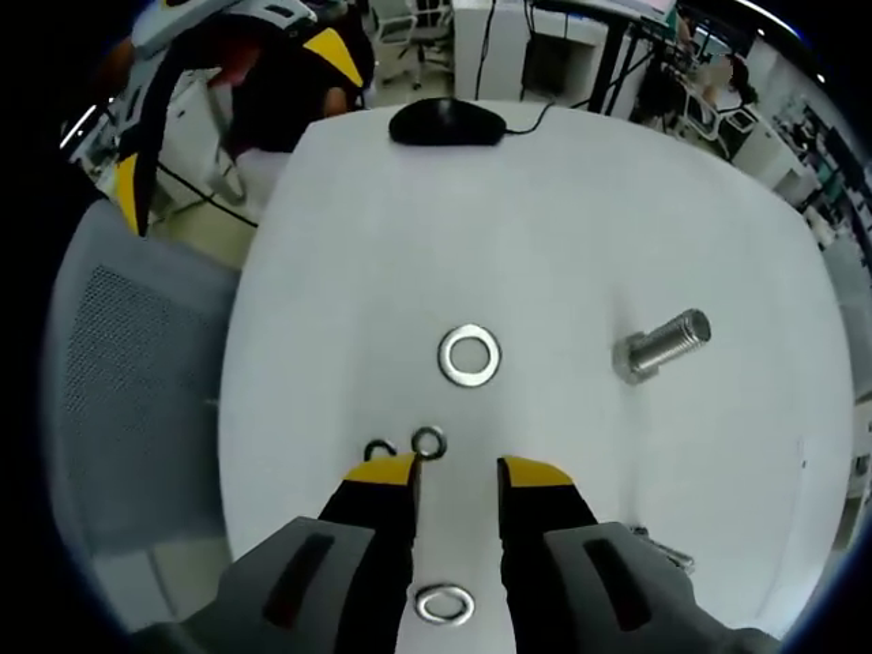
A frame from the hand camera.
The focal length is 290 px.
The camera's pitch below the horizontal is 69°.
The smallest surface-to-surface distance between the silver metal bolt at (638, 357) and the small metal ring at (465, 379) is 3 inches.
